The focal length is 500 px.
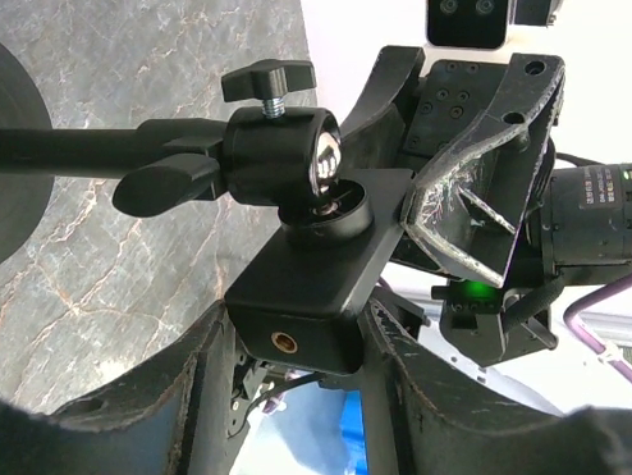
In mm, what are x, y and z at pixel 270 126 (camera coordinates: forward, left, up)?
(131, 12, 29)

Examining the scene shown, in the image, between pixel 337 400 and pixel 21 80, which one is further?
pixel 337 400

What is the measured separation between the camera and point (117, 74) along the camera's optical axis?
0.296m

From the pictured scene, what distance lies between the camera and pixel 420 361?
0.094m

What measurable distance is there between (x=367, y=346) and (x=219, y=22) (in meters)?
0.355

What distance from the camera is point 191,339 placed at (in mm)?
107

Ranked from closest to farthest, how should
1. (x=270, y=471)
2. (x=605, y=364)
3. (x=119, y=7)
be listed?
(x=119, y=7), (x=605, y=364), (x=270, y=471)

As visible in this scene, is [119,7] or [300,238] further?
[119,7]

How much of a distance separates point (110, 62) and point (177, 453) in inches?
10.89

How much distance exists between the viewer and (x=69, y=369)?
0.276m

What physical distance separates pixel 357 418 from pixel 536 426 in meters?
0.783

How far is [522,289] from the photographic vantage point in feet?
1.014

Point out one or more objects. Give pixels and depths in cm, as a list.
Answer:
- ball joint (284, 158): 12.7 cm

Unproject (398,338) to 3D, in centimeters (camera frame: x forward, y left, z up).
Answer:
(10.8, -1.8, -2.2)

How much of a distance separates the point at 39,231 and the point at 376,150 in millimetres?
175

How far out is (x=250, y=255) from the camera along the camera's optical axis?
47.1 cm

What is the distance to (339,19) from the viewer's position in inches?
22.74

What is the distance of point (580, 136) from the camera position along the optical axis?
0.581 m
